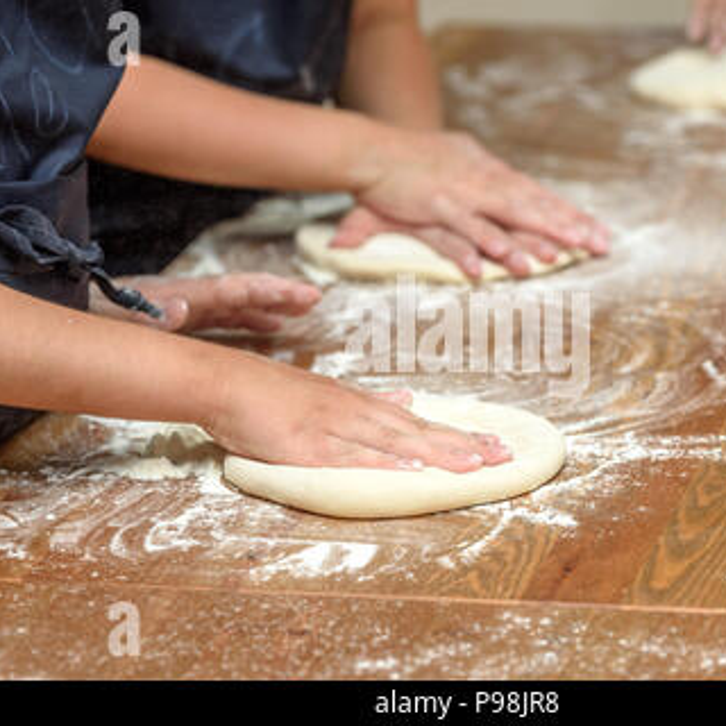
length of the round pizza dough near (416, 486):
17.5cm.
